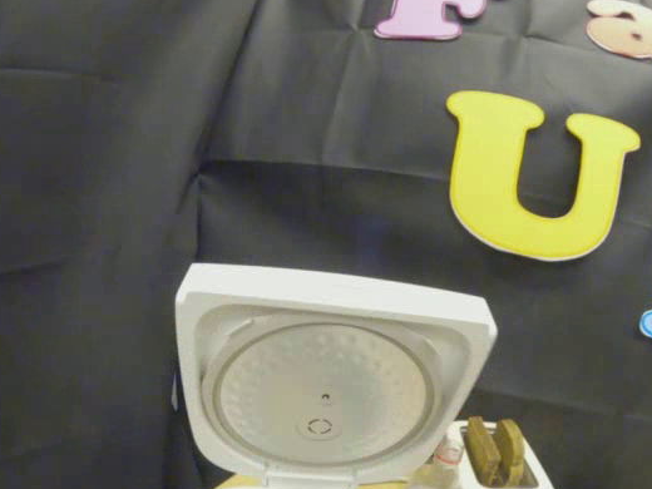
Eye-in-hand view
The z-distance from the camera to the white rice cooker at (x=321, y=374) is 33.3 centimeters.
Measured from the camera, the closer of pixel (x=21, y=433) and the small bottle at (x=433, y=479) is the small bottle at (x=433, y=479).
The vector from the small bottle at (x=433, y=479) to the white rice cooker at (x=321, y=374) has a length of 23.5 centimeters.
